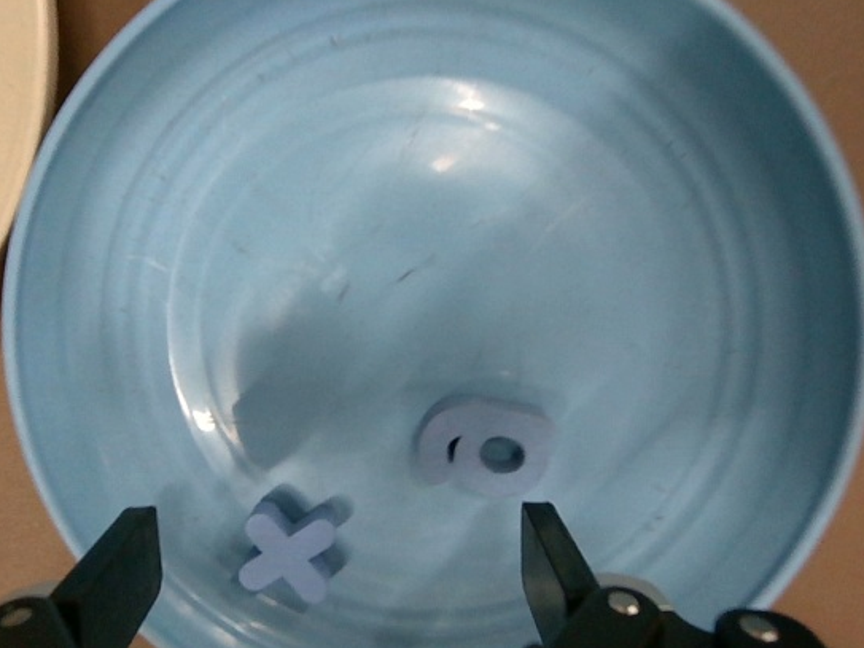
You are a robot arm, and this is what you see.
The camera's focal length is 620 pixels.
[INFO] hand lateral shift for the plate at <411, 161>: Right 0.7 inches.
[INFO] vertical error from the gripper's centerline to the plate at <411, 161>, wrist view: Up 3.7 inches.
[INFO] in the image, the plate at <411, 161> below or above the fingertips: Above.
